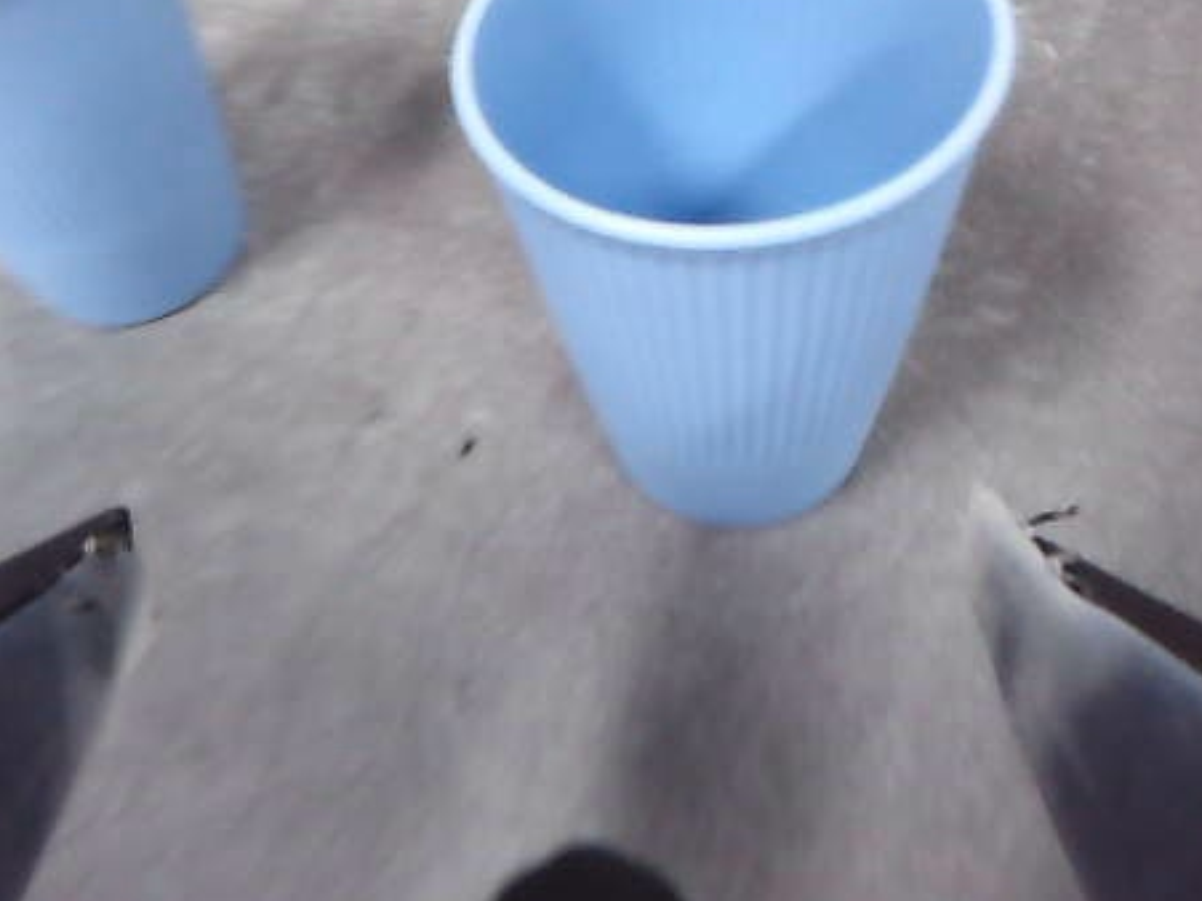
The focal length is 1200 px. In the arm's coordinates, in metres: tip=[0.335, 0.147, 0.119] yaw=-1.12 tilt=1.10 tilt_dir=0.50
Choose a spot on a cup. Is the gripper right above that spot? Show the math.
Cup: pixel (736, 171)
Going straight down, the gripper lands at: (613, 847)
Error right in the picture ≈ 0.030 m
Error up in the picture ≈ 0.118 m
Picture right, in the arm's axes = (cos(yaw), sin(yaw)) = (cos(-1.12), sin(-1.12)) = (0.436, -0.900)
Picture up, in the arm's axes = (-sin(yaw), cos(yaw)) = (0.900, 0.436)
Move = error right × picture right + error up × picture up = 0.030 × (0.436, -0.900) + 0.118 × (0.900, 0.436) = (0.119, 0.024) m
Goal = tip + move = (0.335, 0.147) + (0.119, 0.024) = (0.454, 0.171) m
Distance to move = √(0.119² + 0.024²) = 0.121 m
Lined up (within 0.02 m)? 0.121 ≥ 0.02, so no
